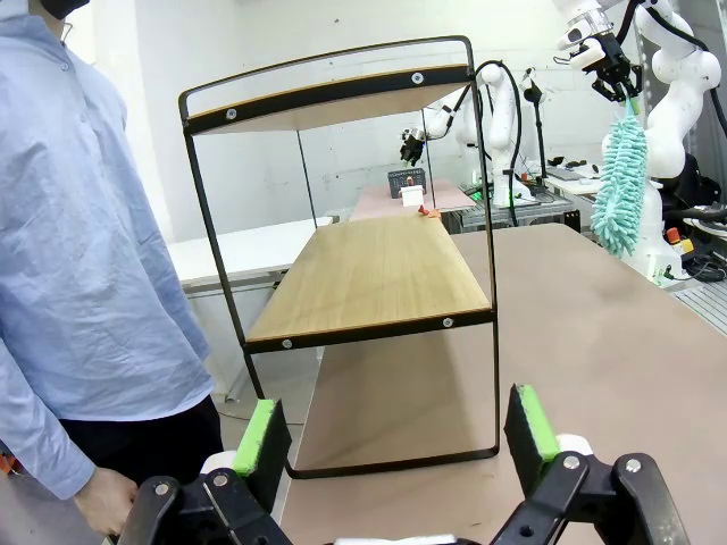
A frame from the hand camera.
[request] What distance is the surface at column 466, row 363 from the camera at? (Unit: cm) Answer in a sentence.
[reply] The surface at column 466, row 363 has a depth from the camera of 52.6 centimetres.
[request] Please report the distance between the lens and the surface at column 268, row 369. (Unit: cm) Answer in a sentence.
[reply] The surface at column 268, row 369 sits 215.6 centimetres from the camera.
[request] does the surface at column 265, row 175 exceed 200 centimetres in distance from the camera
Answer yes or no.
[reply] Yes
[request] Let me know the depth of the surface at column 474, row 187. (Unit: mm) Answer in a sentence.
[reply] Relative to the camera, the surface at column 474, row 187 sits at a depth of 2482 millimetres.
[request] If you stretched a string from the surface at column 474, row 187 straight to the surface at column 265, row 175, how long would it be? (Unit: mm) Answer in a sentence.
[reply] The vector from the surface at column 474, row 187 to the surface at column 265, row 175 has a length of 1760 millimetres.
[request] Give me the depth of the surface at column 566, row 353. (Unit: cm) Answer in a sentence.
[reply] From where the picture was taken, the surface at column 566, row 353 is about 49.9 centimetres away.
